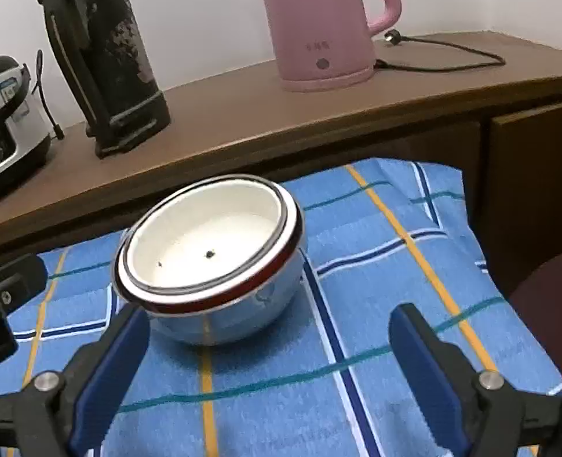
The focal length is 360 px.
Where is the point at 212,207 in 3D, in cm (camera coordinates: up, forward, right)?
(1.5, 25.9, -5.1)

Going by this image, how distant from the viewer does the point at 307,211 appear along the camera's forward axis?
12.39 inches

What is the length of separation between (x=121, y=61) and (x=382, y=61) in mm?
372

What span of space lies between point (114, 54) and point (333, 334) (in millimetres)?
390

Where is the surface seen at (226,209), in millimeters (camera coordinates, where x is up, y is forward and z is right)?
(14, 258, -40)

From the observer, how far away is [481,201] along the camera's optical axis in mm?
467

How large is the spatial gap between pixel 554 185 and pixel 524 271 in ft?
0.603

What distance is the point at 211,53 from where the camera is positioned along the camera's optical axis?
65.1cm

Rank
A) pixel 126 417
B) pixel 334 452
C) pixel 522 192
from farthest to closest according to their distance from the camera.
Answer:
pixel 522 192
pixel 126 417
pixel 334 452

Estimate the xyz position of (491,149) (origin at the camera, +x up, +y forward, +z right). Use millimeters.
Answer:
(103, 410, 286)

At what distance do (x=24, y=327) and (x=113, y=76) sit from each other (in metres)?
0.303

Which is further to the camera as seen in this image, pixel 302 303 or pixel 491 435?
pixel 302 303

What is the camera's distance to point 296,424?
6.65 inches

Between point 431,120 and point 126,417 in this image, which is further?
point 431,120

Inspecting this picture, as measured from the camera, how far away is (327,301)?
0.764ft

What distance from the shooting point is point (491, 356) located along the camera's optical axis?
169 millimetres

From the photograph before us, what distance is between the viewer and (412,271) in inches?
9.23

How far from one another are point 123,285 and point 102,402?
0.404 ft

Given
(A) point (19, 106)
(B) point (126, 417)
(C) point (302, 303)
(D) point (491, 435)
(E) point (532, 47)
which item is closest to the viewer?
(D) point (491, 435)

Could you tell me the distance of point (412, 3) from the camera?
0.645 meters

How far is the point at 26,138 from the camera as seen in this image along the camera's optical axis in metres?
0.418

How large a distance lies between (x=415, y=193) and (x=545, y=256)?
1.593ft
